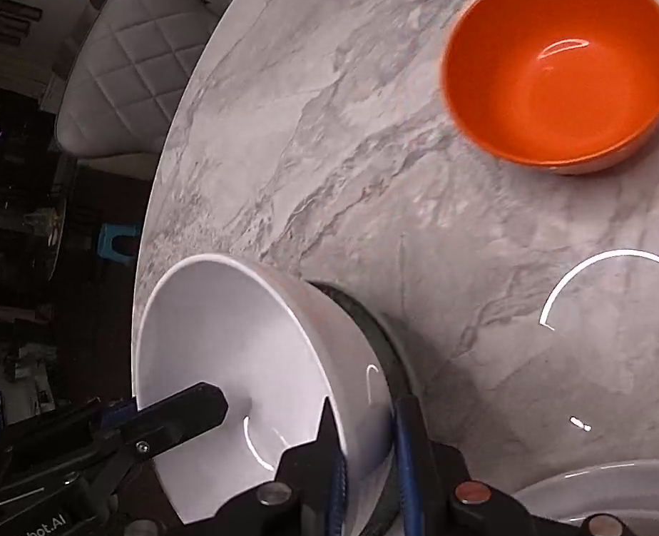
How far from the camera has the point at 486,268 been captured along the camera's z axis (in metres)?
0.211

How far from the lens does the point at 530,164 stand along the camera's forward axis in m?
0.152

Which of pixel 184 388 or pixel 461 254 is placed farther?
pixel 461 254

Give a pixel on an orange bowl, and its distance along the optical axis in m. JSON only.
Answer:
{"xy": [558, 67], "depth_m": 0.185}

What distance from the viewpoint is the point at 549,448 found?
0.560 feet

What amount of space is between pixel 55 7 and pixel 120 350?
2.347m

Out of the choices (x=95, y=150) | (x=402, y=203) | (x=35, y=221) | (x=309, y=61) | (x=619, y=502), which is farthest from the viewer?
(x=35, y=221)

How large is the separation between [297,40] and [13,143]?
4706 millimetres

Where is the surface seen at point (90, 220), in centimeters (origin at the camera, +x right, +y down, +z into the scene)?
(-201.4, -42.8, 330.0)

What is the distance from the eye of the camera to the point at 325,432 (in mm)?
98

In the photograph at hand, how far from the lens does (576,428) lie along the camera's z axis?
0.537 ft

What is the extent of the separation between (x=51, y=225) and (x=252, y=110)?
331.1cm

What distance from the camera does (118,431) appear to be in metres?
0.144

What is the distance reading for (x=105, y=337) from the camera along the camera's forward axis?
2853mm

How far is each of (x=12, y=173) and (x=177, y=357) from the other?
4825 mm

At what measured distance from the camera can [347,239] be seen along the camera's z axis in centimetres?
28.2

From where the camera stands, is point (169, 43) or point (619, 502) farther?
point (169, 43)

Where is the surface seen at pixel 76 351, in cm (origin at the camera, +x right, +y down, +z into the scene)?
(-227.8, 69.6, 341.0)
